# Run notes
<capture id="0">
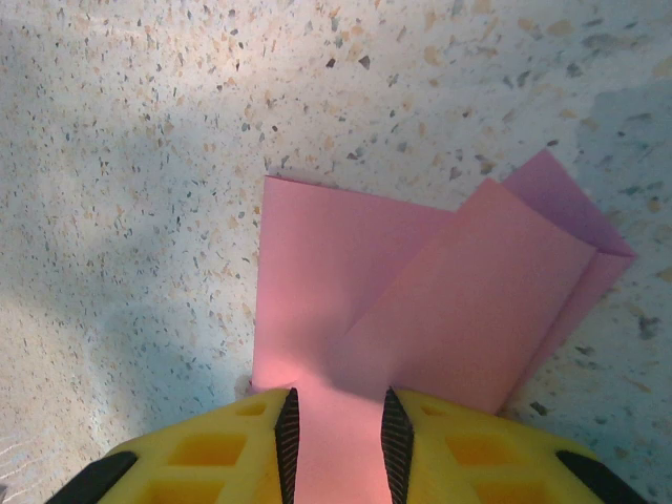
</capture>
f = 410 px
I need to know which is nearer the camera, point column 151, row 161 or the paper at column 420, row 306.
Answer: The paper at column 420, row 306.
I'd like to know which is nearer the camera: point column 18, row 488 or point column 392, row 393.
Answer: Point column 392, row 393.
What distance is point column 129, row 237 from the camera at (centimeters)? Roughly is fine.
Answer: 15cm.
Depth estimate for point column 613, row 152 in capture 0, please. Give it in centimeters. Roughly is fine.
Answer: 6cm.
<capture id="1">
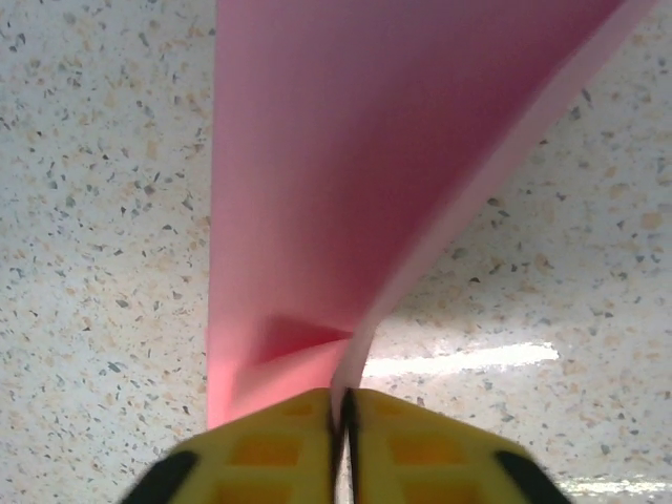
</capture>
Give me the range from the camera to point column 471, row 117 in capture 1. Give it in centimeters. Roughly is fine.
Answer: 9cm.
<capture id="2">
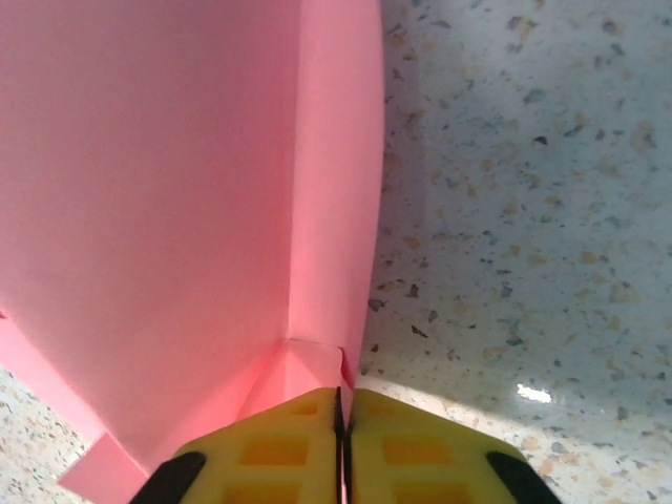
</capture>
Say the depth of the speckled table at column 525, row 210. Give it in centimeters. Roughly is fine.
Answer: 8cm.
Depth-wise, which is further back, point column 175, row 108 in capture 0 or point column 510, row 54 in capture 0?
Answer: Point column 175, row 108 in capture 0.
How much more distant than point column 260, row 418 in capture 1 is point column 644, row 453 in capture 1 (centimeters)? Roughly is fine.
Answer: 3cm.
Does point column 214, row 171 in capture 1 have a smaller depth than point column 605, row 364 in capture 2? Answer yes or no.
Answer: No.
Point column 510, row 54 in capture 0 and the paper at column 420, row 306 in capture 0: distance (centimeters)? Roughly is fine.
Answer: 5cm.
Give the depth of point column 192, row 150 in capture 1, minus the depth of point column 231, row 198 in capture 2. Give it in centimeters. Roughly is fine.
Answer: 2cm.
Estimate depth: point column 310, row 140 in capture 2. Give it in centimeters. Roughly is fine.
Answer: 9cm.
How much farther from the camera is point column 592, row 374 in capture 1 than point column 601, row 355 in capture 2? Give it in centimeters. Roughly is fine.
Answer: 2cm.
